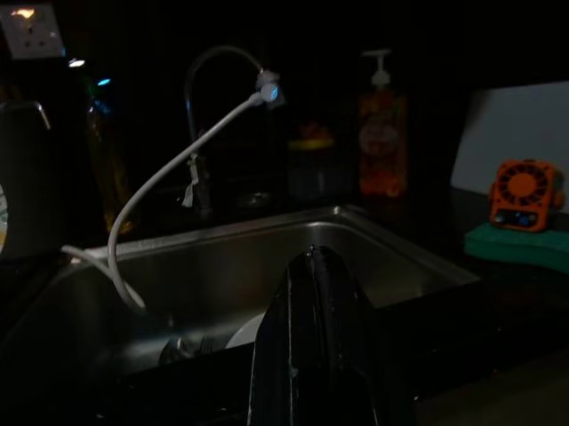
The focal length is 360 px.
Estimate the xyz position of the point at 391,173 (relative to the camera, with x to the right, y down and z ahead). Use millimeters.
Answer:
(197, -63, 670)

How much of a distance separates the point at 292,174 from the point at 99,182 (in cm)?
36.4

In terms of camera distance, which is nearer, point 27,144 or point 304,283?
point 304,283

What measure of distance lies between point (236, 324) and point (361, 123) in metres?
0.453

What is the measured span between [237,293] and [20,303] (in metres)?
0.341

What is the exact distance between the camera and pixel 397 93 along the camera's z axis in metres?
0.643

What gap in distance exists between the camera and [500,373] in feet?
0.983

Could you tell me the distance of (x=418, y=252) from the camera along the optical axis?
19.28 inches

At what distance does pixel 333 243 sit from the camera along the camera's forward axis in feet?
2.184

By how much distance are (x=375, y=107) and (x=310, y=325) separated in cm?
64.1

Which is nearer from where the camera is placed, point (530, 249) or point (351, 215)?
point (530, 249)

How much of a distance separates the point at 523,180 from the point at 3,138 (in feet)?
2.302

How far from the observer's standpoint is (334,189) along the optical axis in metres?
0.748

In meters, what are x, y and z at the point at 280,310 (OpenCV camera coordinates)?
(-0.001, 0.023, 0.080)

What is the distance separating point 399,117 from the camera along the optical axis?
0.649 meters

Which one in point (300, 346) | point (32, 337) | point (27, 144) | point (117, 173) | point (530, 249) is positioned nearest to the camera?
point (300, 346)

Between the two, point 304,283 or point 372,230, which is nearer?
point 304,283

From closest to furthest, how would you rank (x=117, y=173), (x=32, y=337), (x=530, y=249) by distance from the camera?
(x=530, y=249)
(x=32, y=337)
(x=117, y=173)

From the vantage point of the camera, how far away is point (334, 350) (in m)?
0.066

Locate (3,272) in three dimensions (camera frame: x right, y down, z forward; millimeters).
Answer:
(-410, 95, 519)

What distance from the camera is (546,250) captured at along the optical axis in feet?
1.220

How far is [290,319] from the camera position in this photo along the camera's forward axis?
73mm

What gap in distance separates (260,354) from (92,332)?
0.635m
